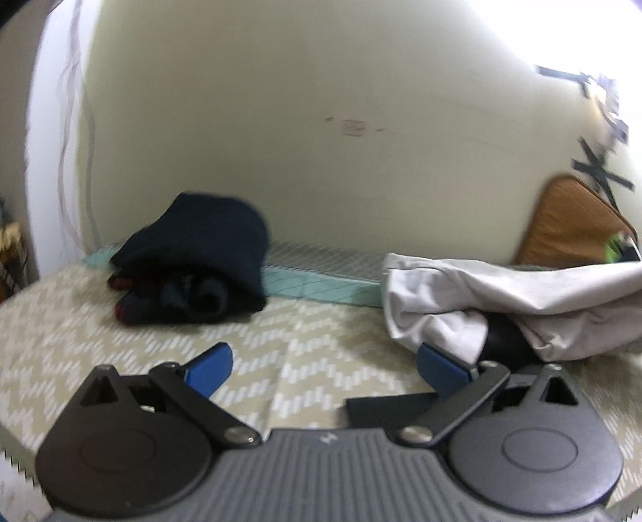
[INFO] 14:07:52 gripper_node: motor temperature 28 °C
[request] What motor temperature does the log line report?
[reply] 28 °C
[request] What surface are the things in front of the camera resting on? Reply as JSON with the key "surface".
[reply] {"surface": "bed"}
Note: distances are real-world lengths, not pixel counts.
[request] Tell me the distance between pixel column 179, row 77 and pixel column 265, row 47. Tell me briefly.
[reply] Approximately 17.3 cm.
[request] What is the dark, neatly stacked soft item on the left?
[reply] A folded dark garment
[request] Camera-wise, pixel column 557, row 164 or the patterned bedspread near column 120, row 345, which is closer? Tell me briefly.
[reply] Looks like the patterned bedspread near column 120, row 345.
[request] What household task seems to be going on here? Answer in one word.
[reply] Folding
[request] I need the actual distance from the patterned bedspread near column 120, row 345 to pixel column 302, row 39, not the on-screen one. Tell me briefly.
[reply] Straight line: 52.6 cm.
